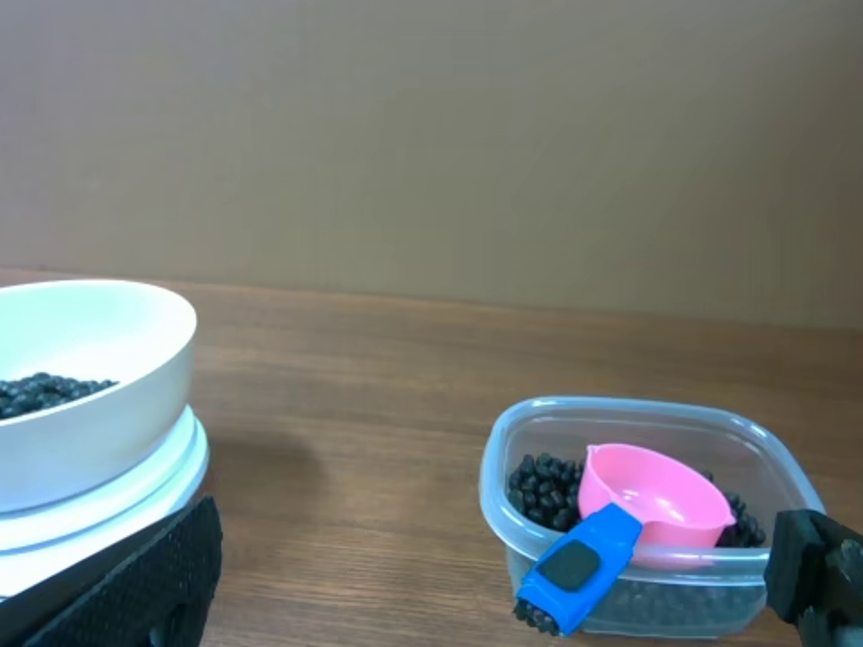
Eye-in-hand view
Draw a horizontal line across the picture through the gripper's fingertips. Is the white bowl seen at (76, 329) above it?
yes

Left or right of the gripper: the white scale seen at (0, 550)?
left

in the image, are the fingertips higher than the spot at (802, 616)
yes

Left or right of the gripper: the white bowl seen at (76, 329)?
left

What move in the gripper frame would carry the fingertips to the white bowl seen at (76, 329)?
left: 27.7 cm, down: 8.7 cm, forward: 26.2 cm

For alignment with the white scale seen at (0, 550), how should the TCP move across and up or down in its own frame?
left: 23.5 cm, down: 13.7 cm

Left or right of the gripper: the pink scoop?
right

